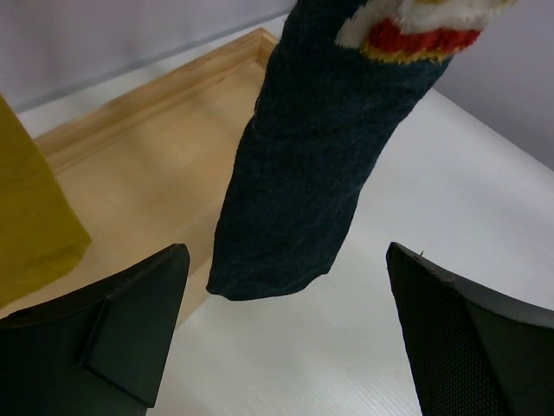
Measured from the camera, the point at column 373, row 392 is 32.9 cm away.
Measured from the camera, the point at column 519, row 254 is 46.3 cm away.
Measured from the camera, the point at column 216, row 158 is 44.0 cm away.
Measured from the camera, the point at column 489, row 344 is 7.3 cm away.
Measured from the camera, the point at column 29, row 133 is 41.2 cm away.
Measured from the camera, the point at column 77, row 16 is 43.2 cm away.
